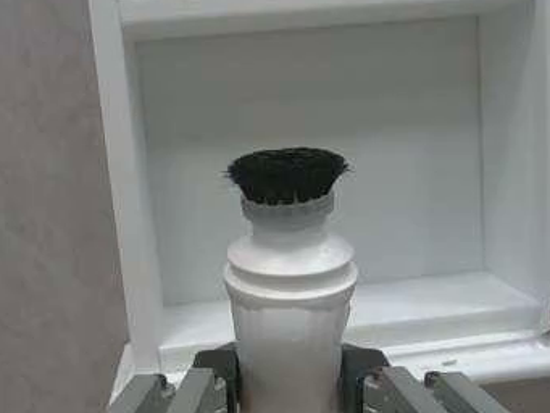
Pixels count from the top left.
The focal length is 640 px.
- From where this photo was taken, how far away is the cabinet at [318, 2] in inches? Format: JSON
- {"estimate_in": 15.6}
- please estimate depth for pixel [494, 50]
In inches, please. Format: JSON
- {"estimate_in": 18.3}
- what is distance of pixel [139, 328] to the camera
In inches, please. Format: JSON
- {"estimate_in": 15.2}
